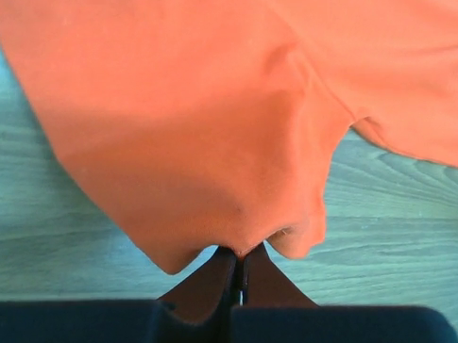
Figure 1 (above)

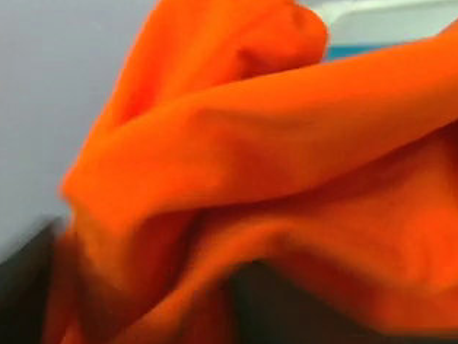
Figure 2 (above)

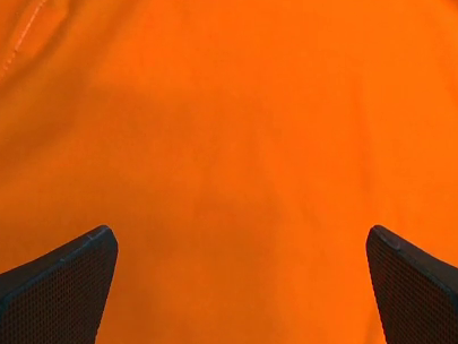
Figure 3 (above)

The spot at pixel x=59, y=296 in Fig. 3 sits 0.11 meters from the camera.
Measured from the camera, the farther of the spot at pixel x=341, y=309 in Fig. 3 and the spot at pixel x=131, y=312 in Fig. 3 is the spot at pixel x=341, y=309 in Fig. 3.
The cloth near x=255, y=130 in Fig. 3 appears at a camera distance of 0.27 meters.
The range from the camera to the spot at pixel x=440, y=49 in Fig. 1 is 0.27 meters.
